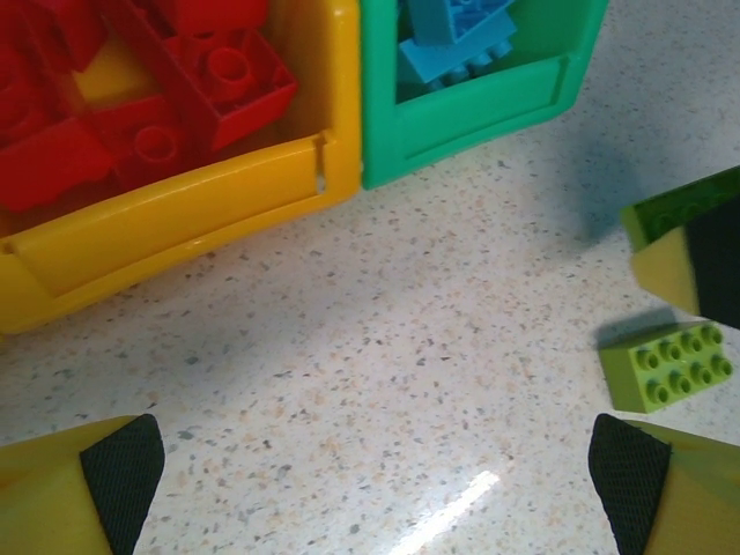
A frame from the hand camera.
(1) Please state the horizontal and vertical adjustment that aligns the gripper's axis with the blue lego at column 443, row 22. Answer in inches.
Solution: 0.9 right and 3.2 up
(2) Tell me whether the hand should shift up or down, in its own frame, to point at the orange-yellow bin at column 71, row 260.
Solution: up
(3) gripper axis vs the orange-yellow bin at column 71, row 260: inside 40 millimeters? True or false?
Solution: false
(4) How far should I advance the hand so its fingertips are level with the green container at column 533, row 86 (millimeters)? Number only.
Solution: 145
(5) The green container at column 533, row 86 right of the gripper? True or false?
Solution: true
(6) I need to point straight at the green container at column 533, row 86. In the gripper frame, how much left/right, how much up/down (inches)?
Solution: 2.6 right and 2.3 up
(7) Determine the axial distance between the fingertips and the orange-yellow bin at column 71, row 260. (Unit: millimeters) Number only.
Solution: 43
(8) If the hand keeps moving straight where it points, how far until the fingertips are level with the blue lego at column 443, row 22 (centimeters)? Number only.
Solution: 12.4
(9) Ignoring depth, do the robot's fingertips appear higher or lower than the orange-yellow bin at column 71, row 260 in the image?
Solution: lower
